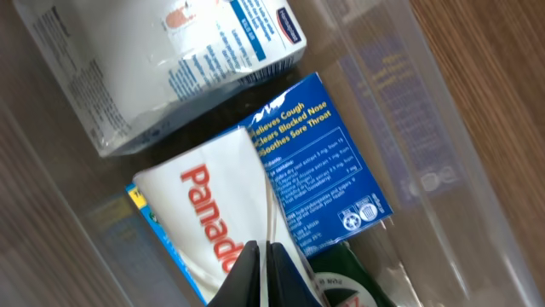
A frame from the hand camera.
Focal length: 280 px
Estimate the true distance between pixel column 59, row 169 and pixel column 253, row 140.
12.9 cm
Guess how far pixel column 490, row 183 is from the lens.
17.2 cm
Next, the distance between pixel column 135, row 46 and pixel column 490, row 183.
21.3 cm
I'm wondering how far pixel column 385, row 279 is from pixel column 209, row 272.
11.7 cm
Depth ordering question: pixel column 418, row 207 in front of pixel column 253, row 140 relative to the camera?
No
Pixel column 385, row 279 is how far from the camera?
17.8 cm
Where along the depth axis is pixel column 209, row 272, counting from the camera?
13.1 cm
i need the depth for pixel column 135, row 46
11.5 cm
